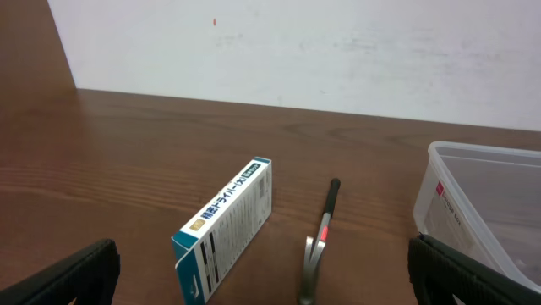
Is the gap between the fingertips and the box at (211, 241) smaller than 20 cm? (yes/no)
Yes.
Could you work out how far sideways the hand has to go to line up with the container at (500, 174)? Use centimeters. A rough figure will do. Leave out the unit. Use signs: + is right.
25
